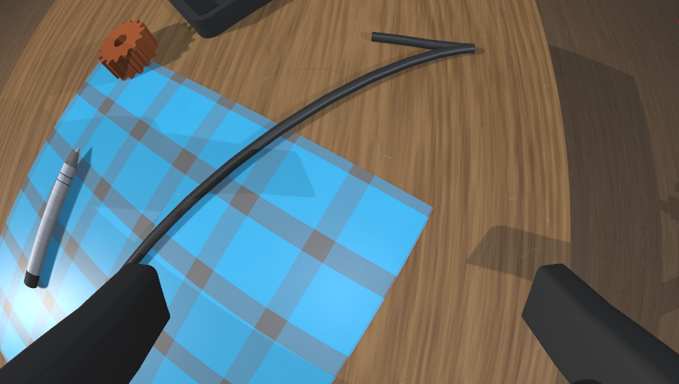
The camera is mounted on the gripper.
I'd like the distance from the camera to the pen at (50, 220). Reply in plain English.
It's 6.0 in away.
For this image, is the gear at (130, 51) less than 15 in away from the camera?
Yes
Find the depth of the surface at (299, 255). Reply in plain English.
It's about 6.0 in away.
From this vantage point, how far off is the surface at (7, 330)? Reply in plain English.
It's roughly 5.5 in from the lens.
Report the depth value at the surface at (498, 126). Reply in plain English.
That's 6.6 in.
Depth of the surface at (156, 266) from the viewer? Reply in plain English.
Maybe 6.0 in.
